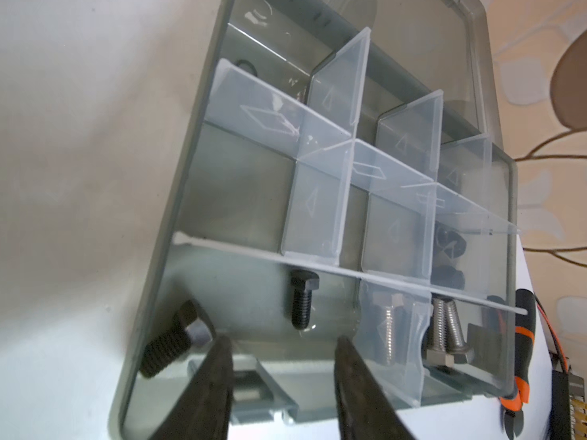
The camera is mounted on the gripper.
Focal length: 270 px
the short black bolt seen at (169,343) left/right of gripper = left
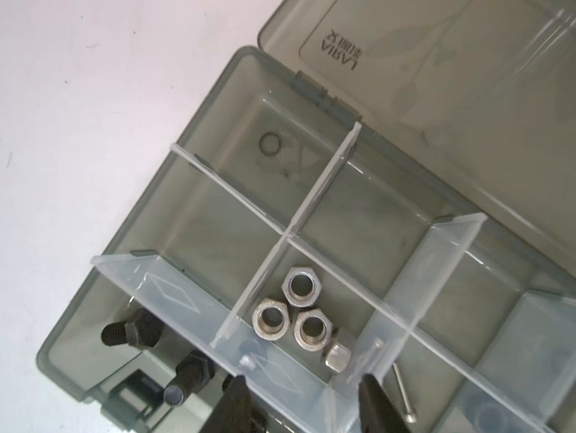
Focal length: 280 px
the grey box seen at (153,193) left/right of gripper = left
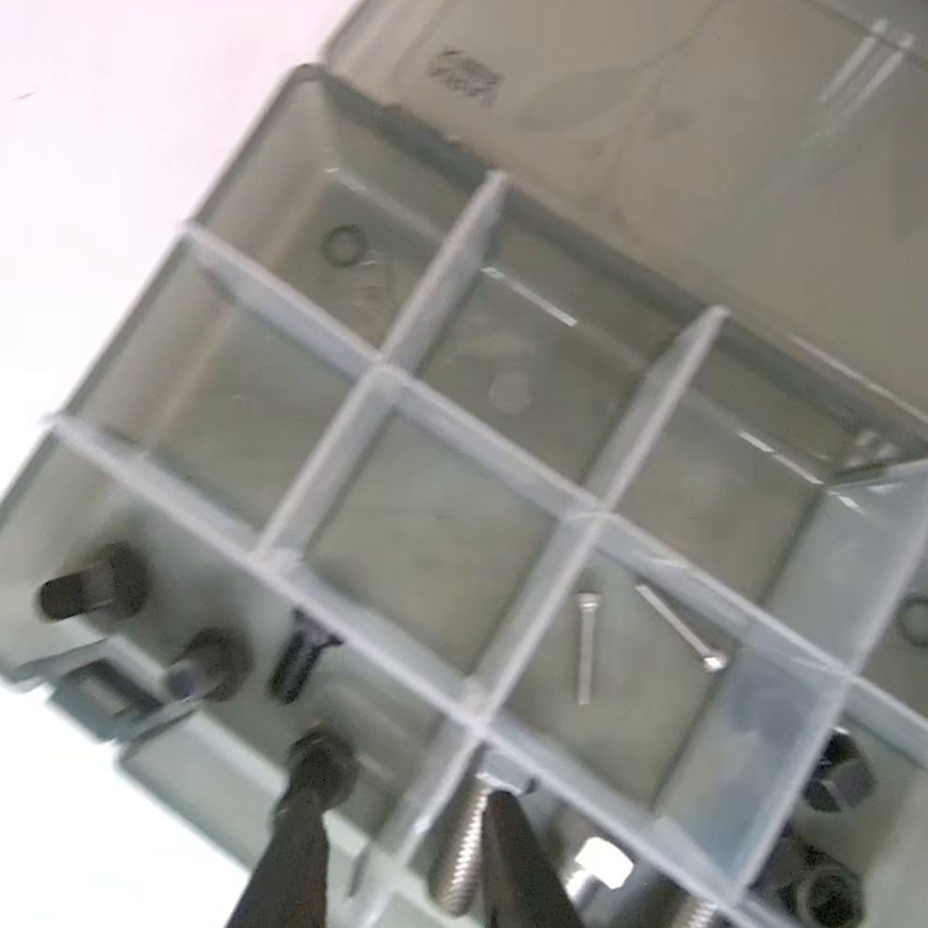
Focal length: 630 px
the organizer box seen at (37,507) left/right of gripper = left
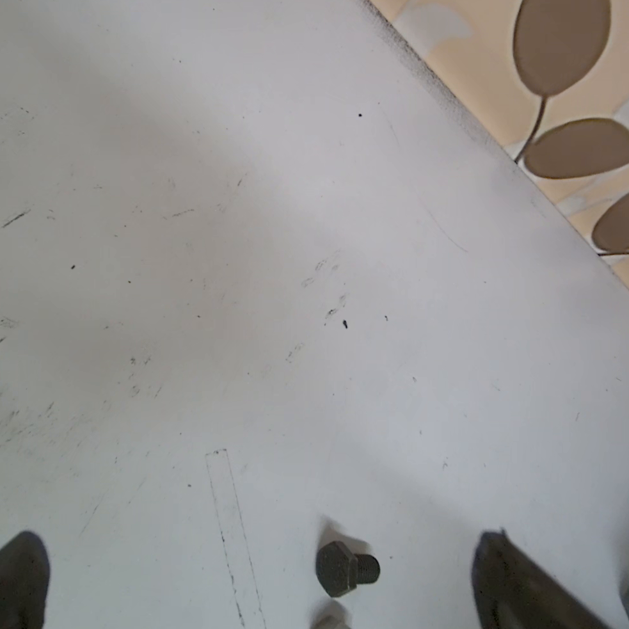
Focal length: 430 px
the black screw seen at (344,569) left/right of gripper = right
